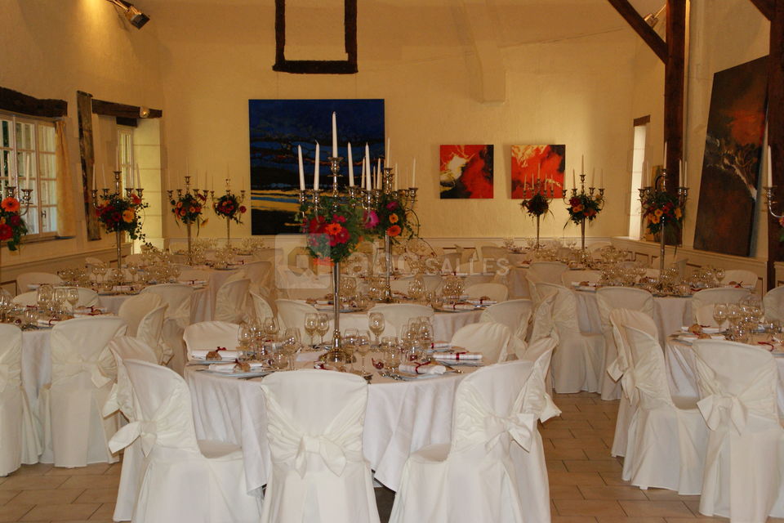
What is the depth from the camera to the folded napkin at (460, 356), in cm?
587.6
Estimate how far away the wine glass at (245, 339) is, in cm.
607.2
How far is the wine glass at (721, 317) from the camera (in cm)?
665.2
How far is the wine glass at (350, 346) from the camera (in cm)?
538.1
